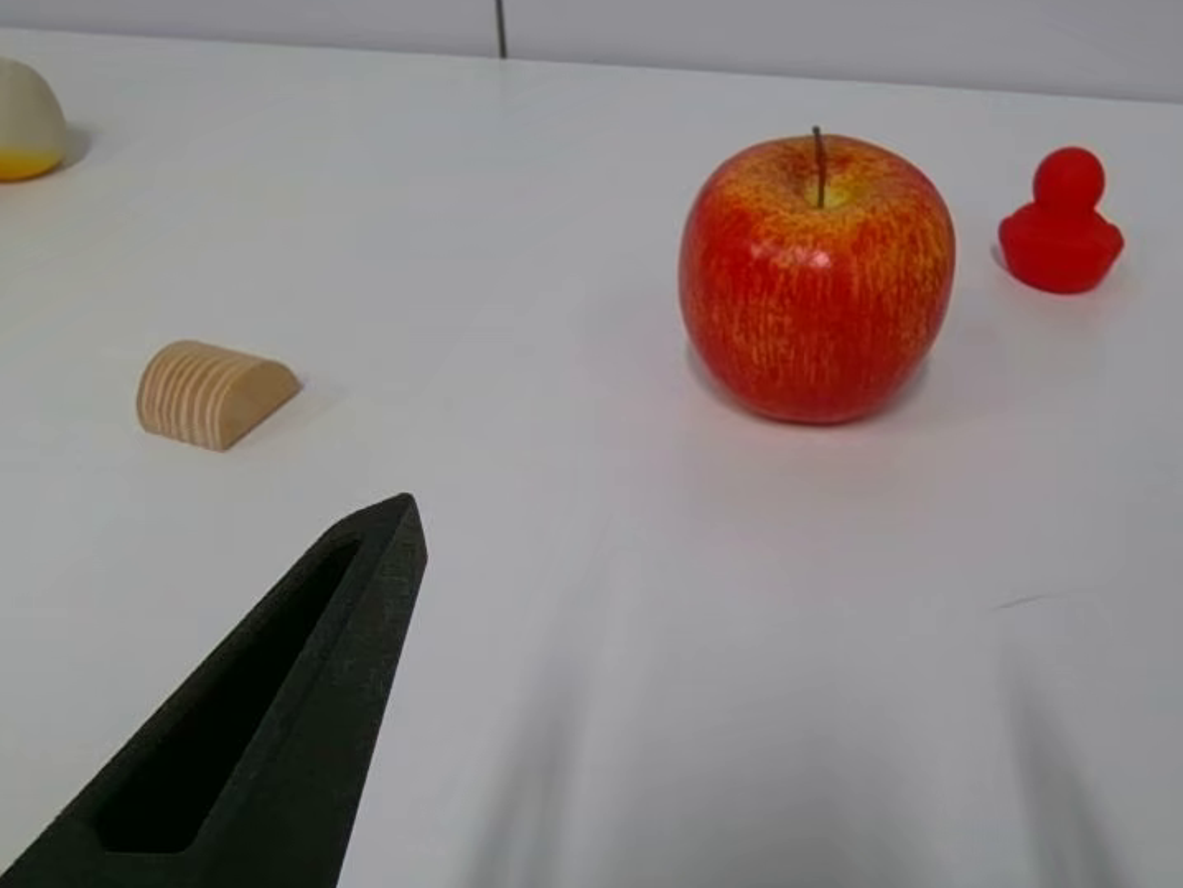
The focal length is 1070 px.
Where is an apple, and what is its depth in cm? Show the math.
Location: (816, 236)
Opposite edges: (784, 418), (842, 138)
Span in the image = √((842 − 784)² + (418 − 138)²) = 286 px
Physical span ≈ 7.8 cm
Distance from the camera = focal length × physical span / span in the image = 1070 × 7.8 / 286 = 29.2 cm
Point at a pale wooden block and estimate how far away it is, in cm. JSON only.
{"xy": [216, 389], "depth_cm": 28.3}
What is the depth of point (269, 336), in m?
0.346
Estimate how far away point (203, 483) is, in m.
0.285
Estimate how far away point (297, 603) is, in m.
0.106
